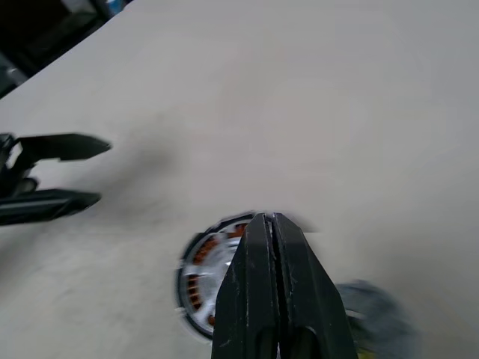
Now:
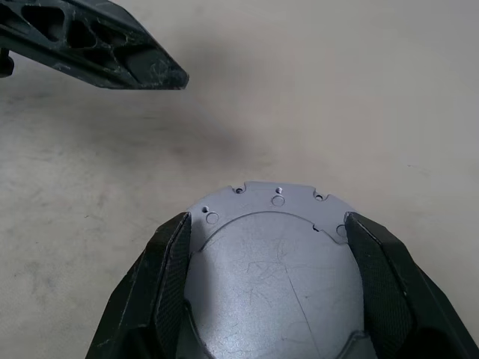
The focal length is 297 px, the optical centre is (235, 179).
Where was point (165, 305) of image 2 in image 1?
on the gripper
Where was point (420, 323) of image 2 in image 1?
on the gripper
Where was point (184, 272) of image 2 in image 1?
on the gripper
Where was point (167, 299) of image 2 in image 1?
on the gripper
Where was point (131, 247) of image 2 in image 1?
hidden
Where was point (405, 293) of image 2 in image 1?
on the gripper
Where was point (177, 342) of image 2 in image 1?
on the gripper
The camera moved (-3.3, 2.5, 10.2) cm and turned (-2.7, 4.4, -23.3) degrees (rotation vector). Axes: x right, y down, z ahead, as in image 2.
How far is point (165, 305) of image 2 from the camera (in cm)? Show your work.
In image 1: it moves with the camera, so can't triangulate
Depth ≈ 6.8 cm
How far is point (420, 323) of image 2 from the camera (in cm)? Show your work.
In image 1: it moves with the camera, so can't triangulate
Depth ≈ 6.0 cm
